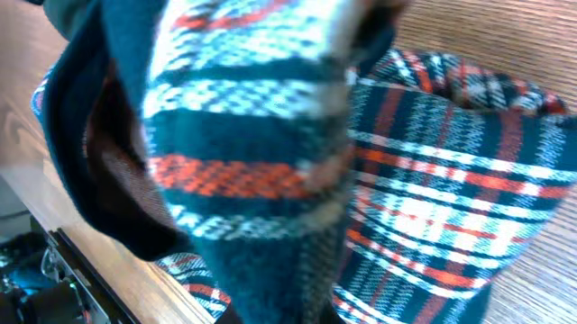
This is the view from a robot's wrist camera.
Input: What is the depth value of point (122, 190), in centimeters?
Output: 13.5 centimeters
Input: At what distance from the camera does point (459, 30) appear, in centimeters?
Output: 14.3 centimeters
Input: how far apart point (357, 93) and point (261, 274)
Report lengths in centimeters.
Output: 8.0 centimeters
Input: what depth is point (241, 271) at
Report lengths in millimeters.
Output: 65 millimeters
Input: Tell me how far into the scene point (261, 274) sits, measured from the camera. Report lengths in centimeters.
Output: 6.4 centimeters
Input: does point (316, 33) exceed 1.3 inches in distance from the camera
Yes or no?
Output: yes
